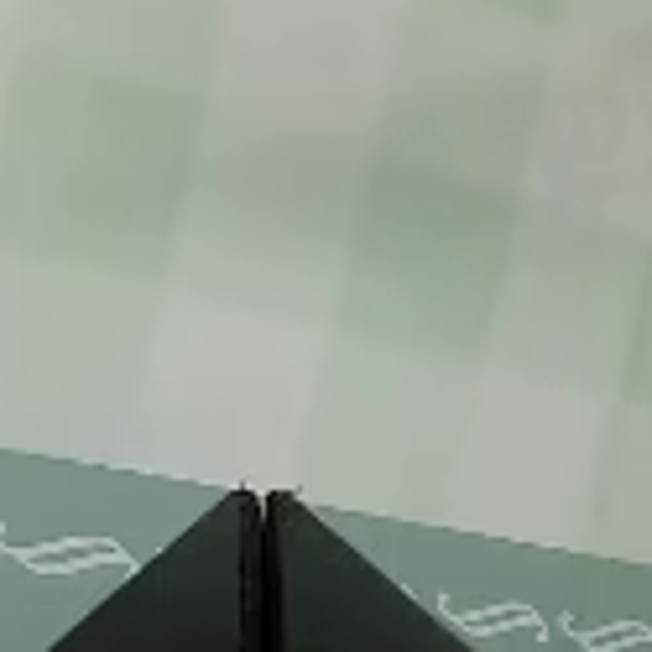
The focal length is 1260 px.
Input: How far would I have to move to get from the surface at 586,54 to the surface at 565,352 in a straight line? No need to be exact.
Output: Looks like 7 centimeters.
Input: How far is the surface at 586,54 from me, looking through this camera? No need to be exact.
Output: Approximately 30 centimeters.
Input: Which is the more distant of the surface at 565,352 and the surface at 28,607?
Output: The surface at 565,352, it's more distant.
Input: farther from camera: the surface at 649,451 than the surface at 153,393? Yes or no?
Output: yes
Input: I need to know if the surface at 560,607 is closer than 17 centimeters to the camera. Yes or no?
Output: no
